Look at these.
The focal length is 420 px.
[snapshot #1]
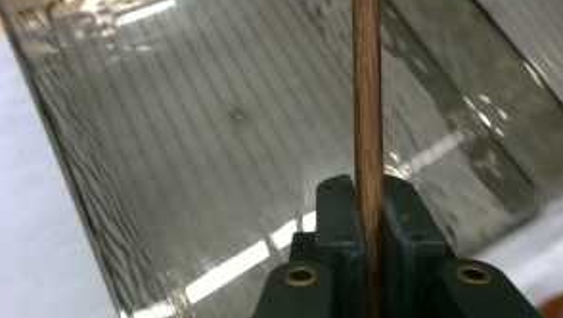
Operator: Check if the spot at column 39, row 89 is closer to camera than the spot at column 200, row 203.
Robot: yes
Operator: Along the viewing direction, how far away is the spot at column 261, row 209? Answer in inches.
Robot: 8.9 inches
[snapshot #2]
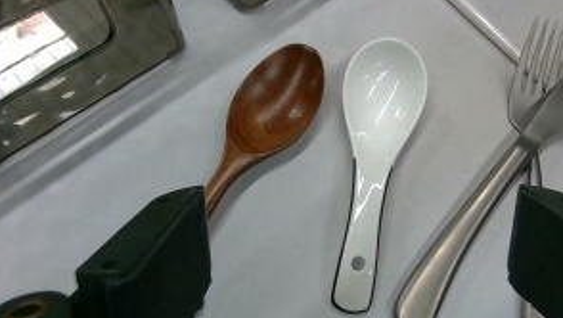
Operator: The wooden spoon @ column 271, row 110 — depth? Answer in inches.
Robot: 8.1 inches
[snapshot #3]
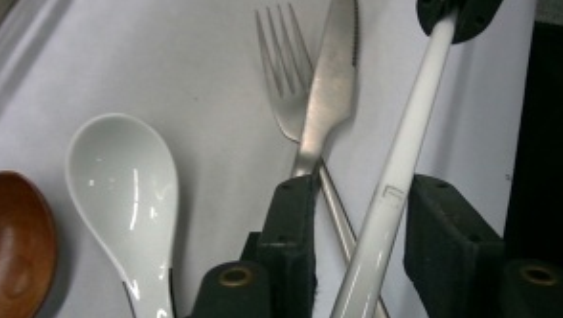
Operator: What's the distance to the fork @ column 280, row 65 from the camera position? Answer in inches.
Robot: 8.4 inches
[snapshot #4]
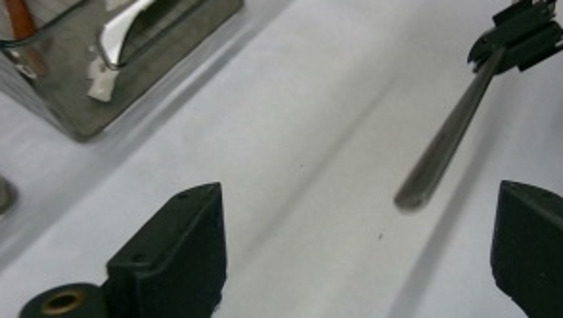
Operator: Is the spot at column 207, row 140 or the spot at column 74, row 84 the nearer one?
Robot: the spot at column 74, row 84
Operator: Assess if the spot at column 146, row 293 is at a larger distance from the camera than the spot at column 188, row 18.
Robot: no
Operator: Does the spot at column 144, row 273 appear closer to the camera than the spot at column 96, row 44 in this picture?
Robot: yes
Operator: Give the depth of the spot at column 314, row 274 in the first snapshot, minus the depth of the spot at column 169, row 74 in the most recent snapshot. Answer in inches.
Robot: -7.9 inches
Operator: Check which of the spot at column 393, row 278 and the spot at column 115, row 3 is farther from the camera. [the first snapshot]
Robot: the spot at column 115, row 3
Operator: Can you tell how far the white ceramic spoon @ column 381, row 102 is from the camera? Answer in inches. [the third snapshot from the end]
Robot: 8.1 inches
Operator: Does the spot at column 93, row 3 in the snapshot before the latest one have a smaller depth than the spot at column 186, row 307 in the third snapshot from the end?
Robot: no
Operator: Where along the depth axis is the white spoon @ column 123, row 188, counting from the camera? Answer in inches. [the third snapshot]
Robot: 7.0 inches
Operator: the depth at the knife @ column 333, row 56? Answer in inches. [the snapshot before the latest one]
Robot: 8.0 inches
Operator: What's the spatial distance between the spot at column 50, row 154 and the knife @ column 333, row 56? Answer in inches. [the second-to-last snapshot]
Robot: 5.4 inches
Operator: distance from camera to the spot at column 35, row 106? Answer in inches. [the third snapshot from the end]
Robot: 8.0 inches
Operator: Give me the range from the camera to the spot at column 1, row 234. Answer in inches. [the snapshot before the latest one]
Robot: 6.7 inches
